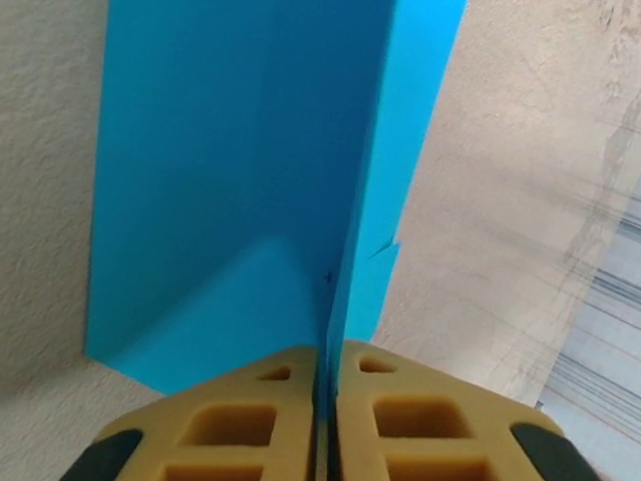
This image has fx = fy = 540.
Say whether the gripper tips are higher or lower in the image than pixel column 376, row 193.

The gripper tips are lower in the image.

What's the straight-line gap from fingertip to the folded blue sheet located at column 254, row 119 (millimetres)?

About 46 millimeters from the folded blue sheet located at column 254, row 119.

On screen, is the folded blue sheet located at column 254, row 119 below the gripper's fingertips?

No.

